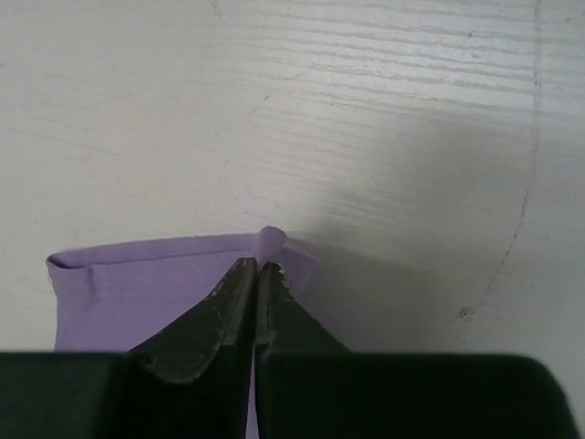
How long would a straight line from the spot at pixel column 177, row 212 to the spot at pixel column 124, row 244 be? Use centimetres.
3.4cm
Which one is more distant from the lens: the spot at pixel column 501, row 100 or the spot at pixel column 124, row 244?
The spot at pixel column 124, row 244
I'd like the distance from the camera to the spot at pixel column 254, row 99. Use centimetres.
19.2cm
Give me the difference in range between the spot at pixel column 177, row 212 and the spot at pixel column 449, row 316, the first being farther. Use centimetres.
2.8cm
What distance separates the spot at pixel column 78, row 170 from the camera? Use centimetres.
22.5cm
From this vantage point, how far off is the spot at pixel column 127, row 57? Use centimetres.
20.6cm
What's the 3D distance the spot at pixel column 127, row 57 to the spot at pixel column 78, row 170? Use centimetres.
5.9cm
